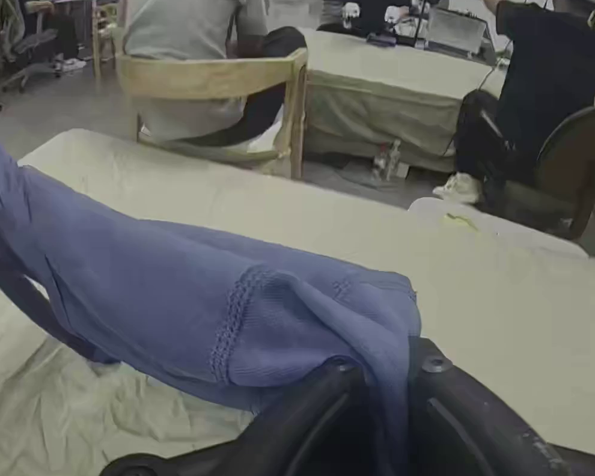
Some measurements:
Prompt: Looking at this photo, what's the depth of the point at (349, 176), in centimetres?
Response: Approx. 163.7 centimetres.

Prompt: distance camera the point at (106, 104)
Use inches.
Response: Approx. 87.5 inches.

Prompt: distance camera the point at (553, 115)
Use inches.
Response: Approx. 30.6 inches.

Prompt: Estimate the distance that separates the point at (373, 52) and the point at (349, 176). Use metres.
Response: Approx. 0.873 metres.

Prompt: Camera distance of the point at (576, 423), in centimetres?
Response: Approx. 33.1 centimetres.

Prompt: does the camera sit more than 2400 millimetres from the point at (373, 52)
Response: No.

